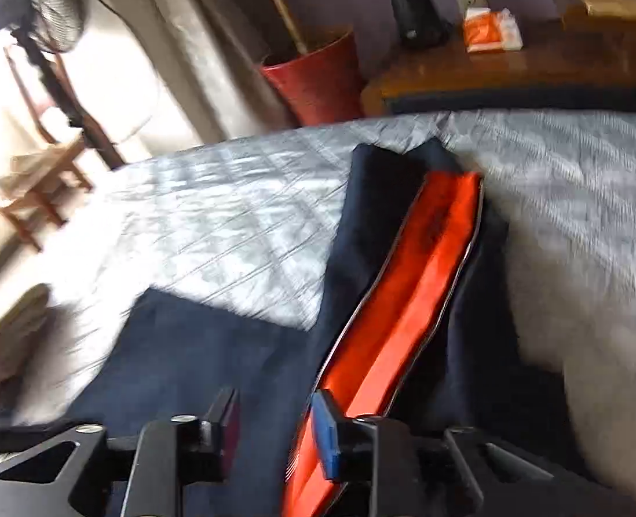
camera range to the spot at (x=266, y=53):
111.7cm
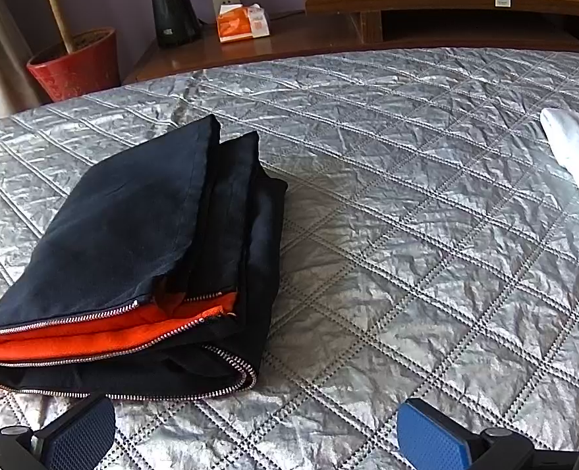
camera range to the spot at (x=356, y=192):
39.0cm
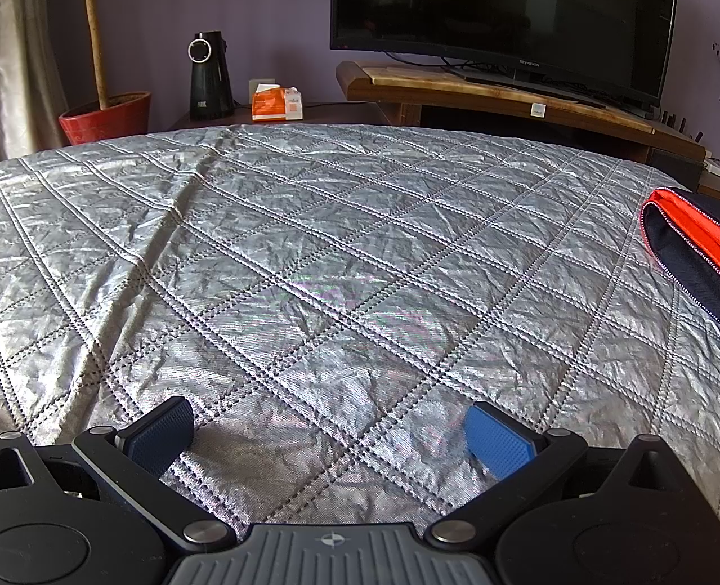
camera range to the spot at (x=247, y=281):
19.6cm
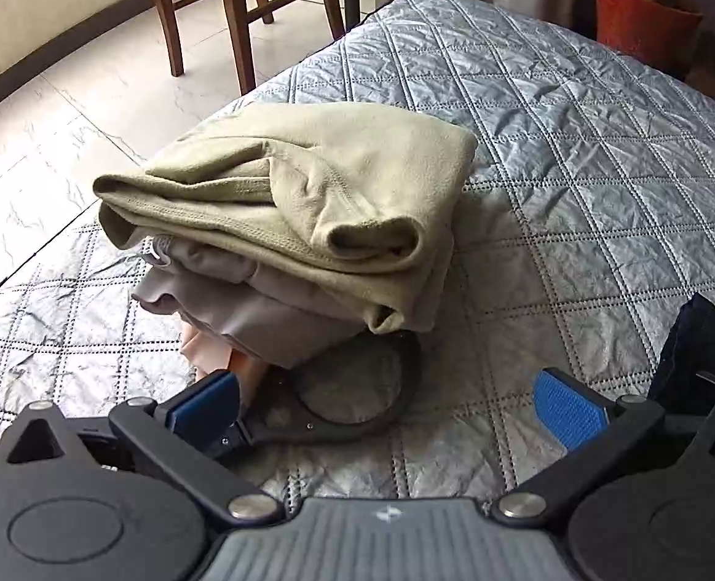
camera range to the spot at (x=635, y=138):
31.2cm
